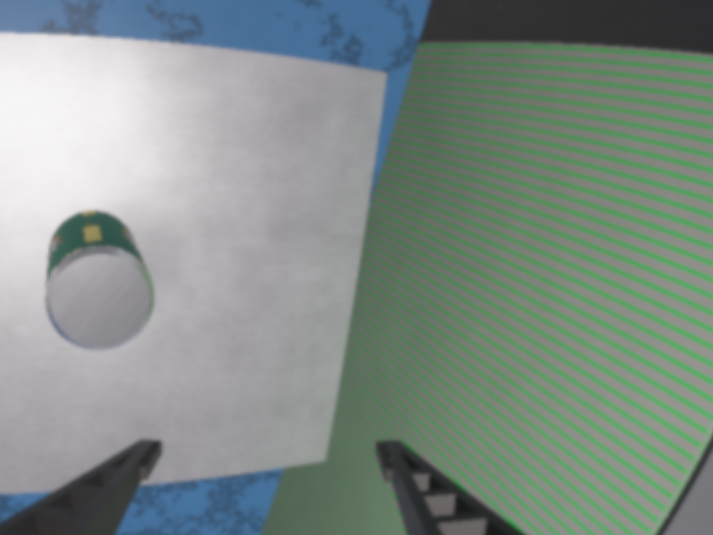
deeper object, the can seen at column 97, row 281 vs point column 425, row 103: Point column 425, row 103.
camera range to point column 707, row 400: 46 centimetres.
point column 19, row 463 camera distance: 44 centimetres.
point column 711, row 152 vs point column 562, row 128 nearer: Point column 711, row 152.
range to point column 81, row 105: 38 centimetres.
